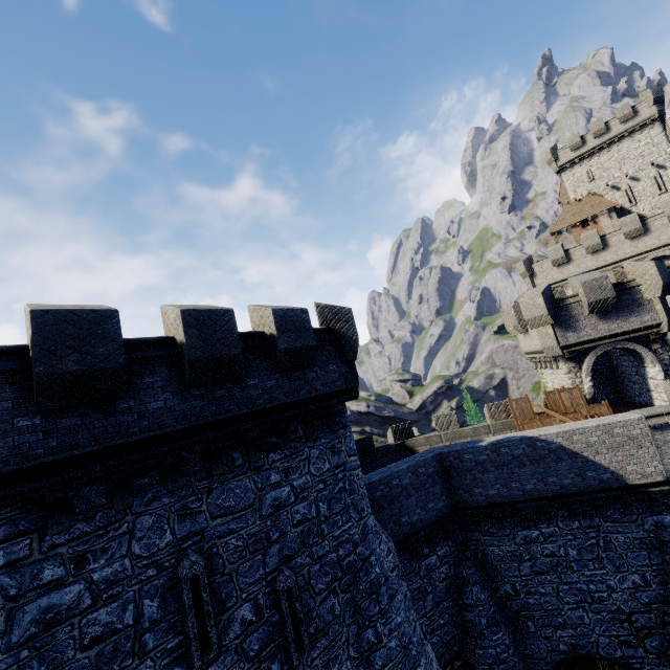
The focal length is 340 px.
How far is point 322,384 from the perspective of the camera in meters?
10.6

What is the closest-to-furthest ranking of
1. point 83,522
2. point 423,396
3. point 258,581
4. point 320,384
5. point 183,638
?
point 83,522 → point 183,638 → point 258,581 → point 320,384 → point 423,396

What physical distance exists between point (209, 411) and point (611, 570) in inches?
692

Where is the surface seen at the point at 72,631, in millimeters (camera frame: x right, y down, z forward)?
(-4590, 5195, 5863)

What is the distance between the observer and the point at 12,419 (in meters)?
5.74

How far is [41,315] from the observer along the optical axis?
19.6ft

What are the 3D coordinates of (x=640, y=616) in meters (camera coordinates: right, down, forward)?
(12.35, 11.37, 13.55)

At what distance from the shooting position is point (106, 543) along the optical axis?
6.48 metres

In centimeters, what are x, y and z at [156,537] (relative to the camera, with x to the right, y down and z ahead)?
(-375, 426, 704)

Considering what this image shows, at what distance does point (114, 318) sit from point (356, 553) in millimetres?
9386

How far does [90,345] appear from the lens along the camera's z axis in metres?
6.34

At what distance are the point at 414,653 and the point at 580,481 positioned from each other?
31.4ft

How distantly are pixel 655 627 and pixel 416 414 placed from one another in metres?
61.4

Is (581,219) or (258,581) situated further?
(581,219)

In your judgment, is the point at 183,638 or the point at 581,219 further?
the point at 581,219

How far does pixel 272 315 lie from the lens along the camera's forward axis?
9.43 m

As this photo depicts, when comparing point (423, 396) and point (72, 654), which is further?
point (423, 396)

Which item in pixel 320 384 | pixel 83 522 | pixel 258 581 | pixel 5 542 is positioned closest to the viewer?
pixel 5 542

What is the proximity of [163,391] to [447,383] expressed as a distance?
240ft

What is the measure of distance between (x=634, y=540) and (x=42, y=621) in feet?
63.9

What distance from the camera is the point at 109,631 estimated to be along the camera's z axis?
6.17m

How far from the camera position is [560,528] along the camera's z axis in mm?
14562

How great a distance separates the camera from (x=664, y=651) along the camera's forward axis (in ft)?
43.3
